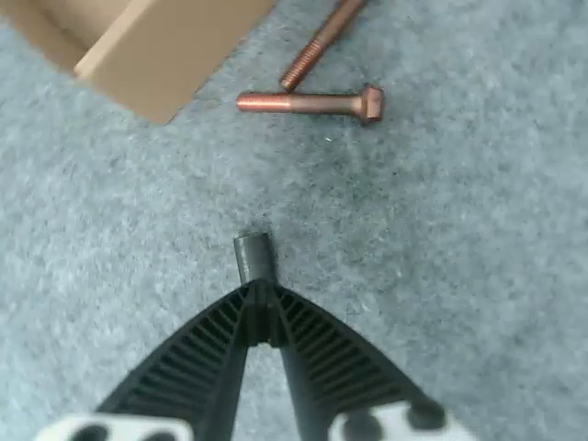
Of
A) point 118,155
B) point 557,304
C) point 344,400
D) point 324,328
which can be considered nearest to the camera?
point 344,400

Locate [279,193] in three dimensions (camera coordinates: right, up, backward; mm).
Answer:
(-7, 14, -214)

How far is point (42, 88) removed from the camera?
248 mm

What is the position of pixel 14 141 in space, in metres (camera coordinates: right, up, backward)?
(-0.167, 0.047, -0.249)

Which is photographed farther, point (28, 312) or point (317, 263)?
point (28, 312)

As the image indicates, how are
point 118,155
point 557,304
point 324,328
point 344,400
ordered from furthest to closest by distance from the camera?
point 118,155 > point 557,304 > point 324,328 > point 344,400

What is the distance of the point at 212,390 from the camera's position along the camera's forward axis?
0.271ft

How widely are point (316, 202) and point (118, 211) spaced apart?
11.1cm

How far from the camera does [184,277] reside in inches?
8.71

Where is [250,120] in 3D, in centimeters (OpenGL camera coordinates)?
(-2.3, 5.3, -22.0)

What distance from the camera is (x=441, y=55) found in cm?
20.3

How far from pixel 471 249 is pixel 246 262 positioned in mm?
106

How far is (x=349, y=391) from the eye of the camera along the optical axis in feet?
0.27

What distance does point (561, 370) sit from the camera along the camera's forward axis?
184 millimetres

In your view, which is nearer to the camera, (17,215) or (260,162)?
(260,162)

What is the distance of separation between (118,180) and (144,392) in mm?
178

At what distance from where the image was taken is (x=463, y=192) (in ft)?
0.65

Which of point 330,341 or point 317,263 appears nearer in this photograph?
point 330,341

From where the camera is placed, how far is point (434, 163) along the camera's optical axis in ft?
0.66

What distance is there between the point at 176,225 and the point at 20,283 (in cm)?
10.2

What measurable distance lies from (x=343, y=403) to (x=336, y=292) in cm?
12.7

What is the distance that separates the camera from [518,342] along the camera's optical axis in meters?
0.19

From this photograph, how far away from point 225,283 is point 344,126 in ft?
0.33
